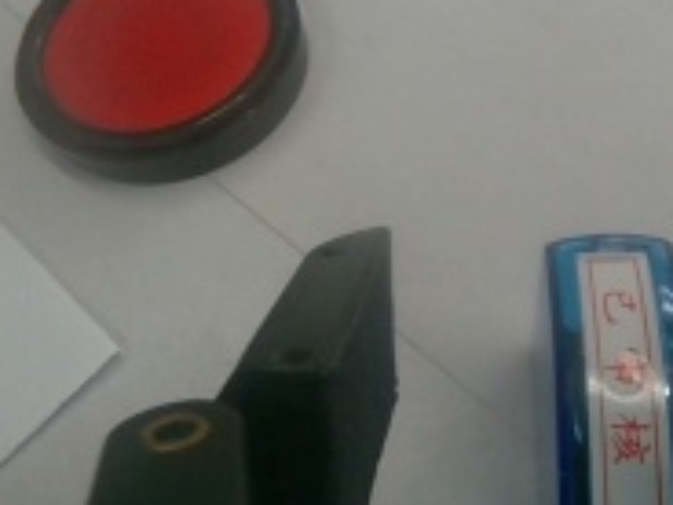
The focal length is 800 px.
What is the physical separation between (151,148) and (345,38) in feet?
0.187

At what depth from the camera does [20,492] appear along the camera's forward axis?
0.174 metres

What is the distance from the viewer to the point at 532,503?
0.489ft

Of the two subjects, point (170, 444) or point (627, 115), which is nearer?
point (170, 444)

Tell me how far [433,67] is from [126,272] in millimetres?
87

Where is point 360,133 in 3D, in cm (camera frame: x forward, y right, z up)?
(19.5, 0.7, 2.9)

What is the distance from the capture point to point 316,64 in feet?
0.681

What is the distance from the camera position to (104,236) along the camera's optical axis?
0.197 metres

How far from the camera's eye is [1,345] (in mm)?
190

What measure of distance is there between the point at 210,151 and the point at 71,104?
3.5 cm

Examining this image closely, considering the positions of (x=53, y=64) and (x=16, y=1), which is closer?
(x=53, y=64)

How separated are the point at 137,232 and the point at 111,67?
0.041 metres

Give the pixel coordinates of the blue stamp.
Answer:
[623,419]

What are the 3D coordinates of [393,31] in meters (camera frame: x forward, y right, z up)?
(0.208, 0.015, 0.058)

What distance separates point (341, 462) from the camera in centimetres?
7.6

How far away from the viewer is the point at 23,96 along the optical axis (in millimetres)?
205

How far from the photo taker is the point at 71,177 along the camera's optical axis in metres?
0.207
